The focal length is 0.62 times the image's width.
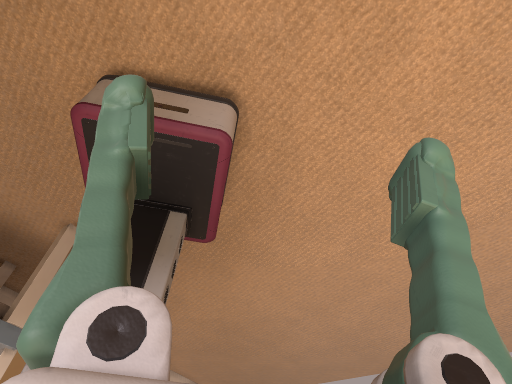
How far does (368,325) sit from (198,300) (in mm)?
960

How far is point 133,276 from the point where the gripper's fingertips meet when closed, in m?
0.712

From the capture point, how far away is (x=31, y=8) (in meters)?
0.823

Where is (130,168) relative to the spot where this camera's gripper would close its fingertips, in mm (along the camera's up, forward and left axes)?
(-16, -42, 46)

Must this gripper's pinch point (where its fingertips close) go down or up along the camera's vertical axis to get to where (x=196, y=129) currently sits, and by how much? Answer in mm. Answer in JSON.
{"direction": "up", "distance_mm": 125}

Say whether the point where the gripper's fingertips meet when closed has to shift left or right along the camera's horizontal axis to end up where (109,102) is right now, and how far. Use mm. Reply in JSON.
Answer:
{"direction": "left", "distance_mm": 59}

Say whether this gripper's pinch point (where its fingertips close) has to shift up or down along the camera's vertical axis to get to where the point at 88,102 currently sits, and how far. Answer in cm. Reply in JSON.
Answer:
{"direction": "up", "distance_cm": 18.5}

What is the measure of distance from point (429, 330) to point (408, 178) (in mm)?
61

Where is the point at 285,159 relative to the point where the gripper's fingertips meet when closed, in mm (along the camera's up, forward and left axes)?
(87, 961, -89)

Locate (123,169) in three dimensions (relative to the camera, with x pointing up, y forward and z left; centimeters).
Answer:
(0.6, 8.8, 3.6)

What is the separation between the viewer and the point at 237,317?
6.032ft

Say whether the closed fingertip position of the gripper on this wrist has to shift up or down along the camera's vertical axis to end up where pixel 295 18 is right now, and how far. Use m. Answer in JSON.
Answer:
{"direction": "up", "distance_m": 0.410}

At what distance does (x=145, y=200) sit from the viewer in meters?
0.910

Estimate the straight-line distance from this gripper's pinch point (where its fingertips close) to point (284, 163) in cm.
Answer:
97.9

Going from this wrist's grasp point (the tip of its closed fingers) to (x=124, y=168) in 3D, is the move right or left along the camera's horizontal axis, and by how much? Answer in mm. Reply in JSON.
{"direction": "left", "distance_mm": 46}

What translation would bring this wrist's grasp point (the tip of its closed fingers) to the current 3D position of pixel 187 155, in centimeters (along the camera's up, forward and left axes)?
(6.8, 67.2, 18.0)

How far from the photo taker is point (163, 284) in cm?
74.7

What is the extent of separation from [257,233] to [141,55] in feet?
2.576

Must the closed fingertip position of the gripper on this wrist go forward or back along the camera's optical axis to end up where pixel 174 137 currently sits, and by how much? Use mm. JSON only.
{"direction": "forward", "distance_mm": 639}

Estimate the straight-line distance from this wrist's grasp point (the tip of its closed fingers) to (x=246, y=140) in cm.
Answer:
93.1
